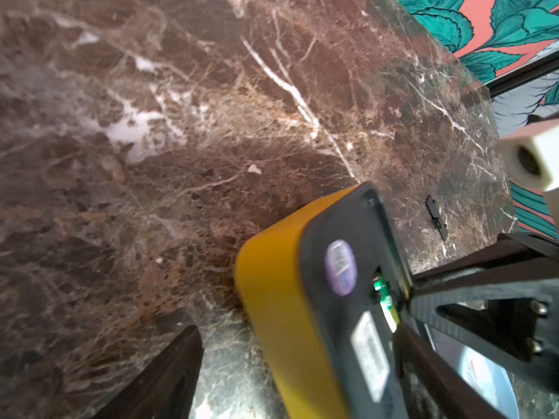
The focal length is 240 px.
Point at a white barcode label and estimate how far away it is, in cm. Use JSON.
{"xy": [365, 339], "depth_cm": 11.2}
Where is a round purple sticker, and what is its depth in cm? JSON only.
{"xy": [339, 256], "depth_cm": 11.2}
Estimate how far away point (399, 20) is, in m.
0.324
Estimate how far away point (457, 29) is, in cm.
44.2
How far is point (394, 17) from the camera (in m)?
0.316
